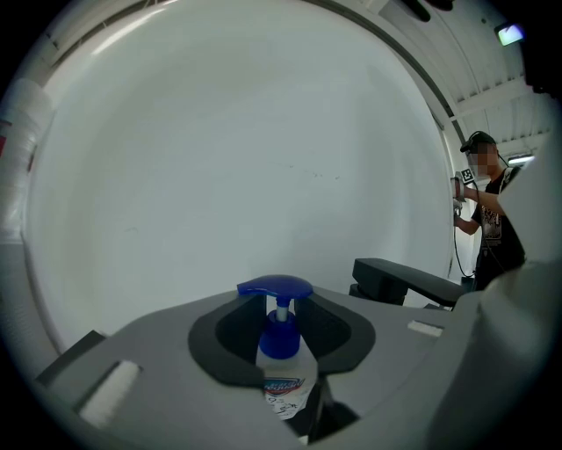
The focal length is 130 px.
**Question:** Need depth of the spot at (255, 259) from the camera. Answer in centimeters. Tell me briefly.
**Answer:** From the viewpoint of this photo, the spot at (255, 259) is 13.3 centimeters away.

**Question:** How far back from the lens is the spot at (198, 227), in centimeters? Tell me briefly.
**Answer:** The depth of the spot at (198, 227) is 11.9 centimeters.

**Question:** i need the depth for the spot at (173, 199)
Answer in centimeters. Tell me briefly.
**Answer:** In this image, the depth of the spot at (173, 199) is roughly 11.2 centimeters.

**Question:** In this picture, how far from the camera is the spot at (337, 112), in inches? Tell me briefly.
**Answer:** In this image, the depth of the spot at (337, 112) is roughly 6.4 inches.

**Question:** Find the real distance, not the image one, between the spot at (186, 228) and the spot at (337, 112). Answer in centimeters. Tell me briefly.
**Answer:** From the spot at (186, 228) to the spot at (337, 112) it is 26.1 centimeters.

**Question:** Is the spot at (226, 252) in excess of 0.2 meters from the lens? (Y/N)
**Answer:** N

